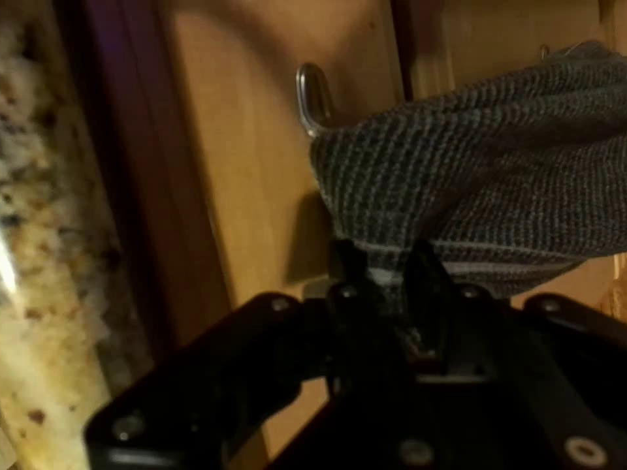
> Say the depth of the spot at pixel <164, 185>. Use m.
0.141 m
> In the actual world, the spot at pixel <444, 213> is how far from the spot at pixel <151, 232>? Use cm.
9.5 cm
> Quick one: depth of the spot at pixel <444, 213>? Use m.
0.163 m
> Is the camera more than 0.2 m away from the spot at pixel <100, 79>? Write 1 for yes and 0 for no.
0
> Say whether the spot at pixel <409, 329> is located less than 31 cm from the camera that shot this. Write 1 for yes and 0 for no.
1
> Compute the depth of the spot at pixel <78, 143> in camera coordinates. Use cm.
10.4 cm
